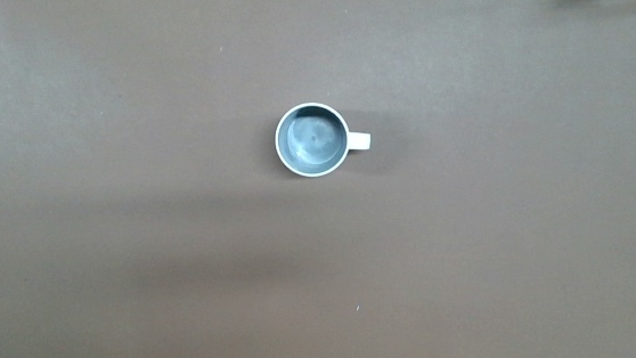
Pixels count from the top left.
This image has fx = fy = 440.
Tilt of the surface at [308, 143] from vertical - 88 deg
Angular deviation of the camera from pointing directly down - 8 deg
